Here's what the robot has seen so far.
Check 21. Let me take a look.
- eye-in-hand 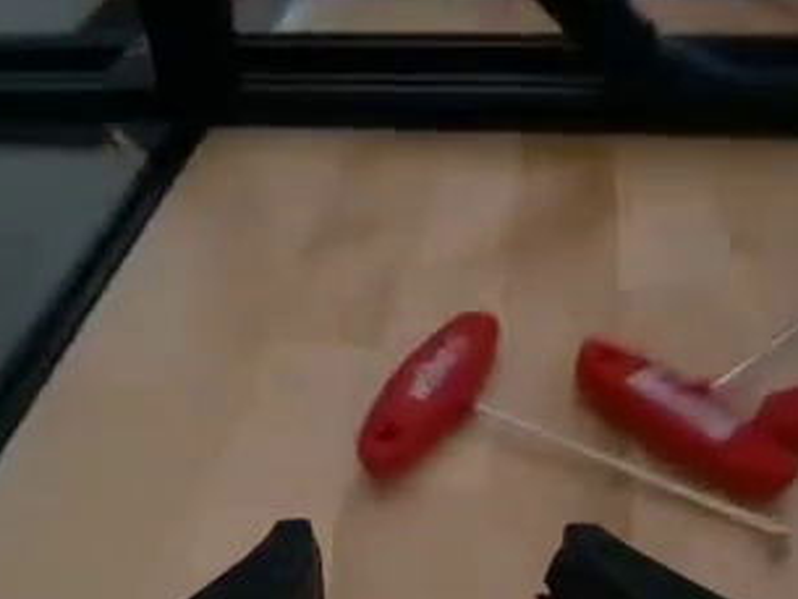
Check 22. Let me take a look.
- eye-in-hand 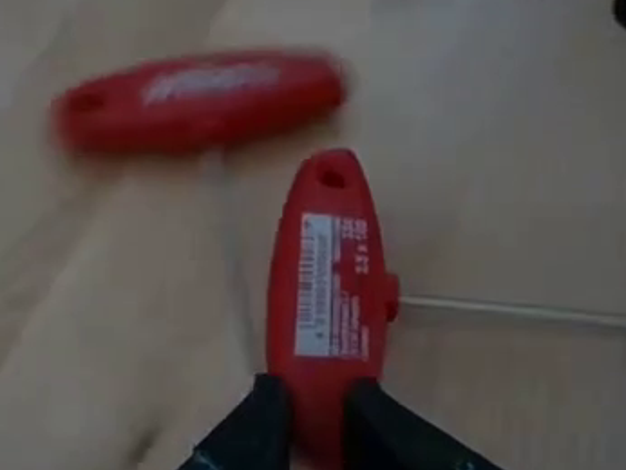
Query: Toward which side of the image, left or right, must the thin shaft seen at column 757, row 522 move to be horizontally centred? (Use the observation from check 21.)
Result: Left.
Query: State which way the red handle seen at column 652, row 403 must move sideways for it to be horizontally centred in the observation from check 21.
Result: Left.
